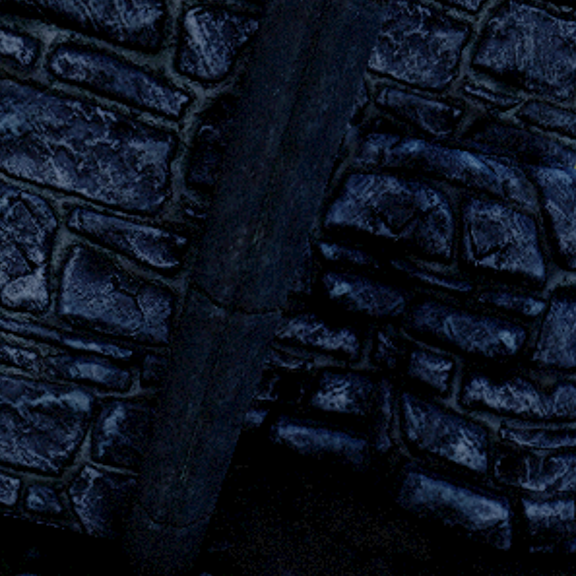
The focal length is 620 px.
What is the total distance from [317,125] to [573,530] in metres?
4.34

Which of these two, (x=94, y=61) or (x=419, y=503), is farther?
(x=419, y=503)

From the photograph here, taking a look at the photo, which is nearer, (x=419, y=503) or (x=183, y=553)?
(x=183, y=553)

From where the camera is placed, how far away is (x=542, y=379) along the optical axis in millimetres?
4793

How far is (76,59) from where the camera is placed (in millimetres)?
2686

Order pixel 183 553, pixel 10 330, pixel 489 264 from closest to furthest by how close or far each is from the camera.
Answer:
pixel 10 330, pixel 183 553, pixel 489 264

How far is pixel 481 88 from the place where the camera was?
17.0ft

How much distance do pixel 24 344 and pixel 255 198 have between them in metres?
1.46

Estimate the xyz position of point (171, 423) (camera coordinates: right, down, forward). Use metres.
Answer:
(-0.61, 0.71, 3.13)

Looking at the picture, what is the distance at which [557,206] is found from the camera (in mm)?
4806

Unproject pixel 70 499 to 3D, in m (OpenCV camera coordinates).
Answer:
(-1.30, 1.26, 3.47)

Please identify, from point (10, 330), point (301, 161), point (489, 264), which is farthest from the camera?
point (489, 264)

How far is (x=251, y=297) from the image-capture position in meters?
2.85

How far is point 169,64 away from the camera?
272 cm

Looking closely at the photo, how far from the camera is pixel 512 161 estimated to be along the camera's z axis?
5037mm

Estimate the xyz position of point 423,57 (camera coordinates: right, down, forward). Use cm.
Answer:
(100, -173, 508)

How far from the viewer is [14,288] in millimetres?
3009

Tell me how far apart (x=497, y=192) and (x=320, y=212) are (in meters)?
1.29

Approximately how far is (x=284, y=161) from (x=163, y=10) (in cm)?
79

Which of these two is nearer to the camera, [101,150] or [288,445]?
[101,150]

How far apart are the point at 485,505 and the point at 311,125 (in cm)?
354

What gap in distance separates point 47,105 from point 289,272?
131 cm

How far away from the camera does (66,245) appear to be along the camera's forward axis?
2953 millimetres
